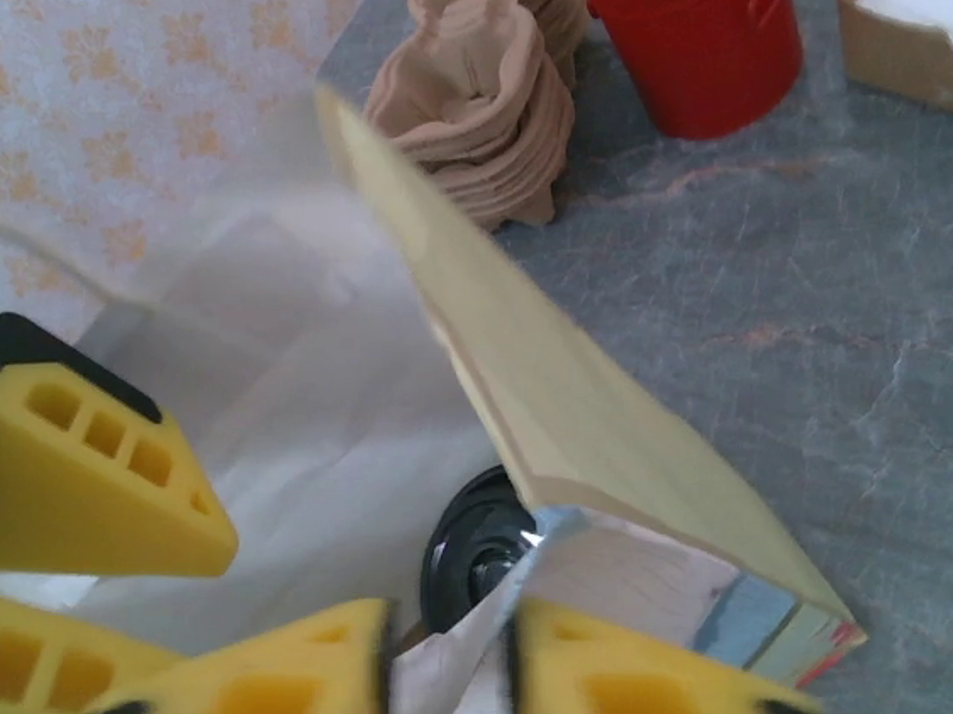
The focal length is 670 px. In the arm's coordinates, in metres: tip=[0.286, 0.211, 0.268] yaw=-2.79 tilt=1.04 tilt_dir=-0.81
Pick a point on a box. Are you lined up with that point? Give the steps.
Box: pixel (901, 58)
Where the gripper would land if lowered straight down: (776, 679)
Offset right in the image ≈ 0.116 m
Offset up in the image ≈ 0.265 m
Image right, in the arm's axes = (cos(yaw), sin(yaw)) = (cos(-2.79), sin(-2.79)) = (-0.939, -0.344)
Image up, in the arm's axes = (-sin(yaw), cos(yaw)) = (0.344, -0.939)
Move = offset right × image right + offset up × image up = 0.116 × (-0.939, -0.344) + 0.265 × (0.344, -0.939) = (-0.018, -0.289) m
Goal = tip + move = (0.286, 0.211) + (-0.018, -0.289) = (0.268, -0.078) m
Distance to move = √((-0.018)² + (-0.289)²) = 0.290 m
Lined up (within 0.02 m)? 0.290 ≥ 0.02, so no
